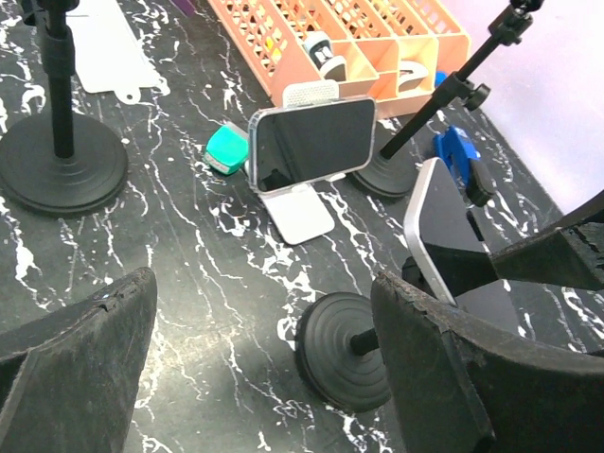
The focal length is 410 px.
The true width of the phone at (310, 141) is seventy-four millimetres.
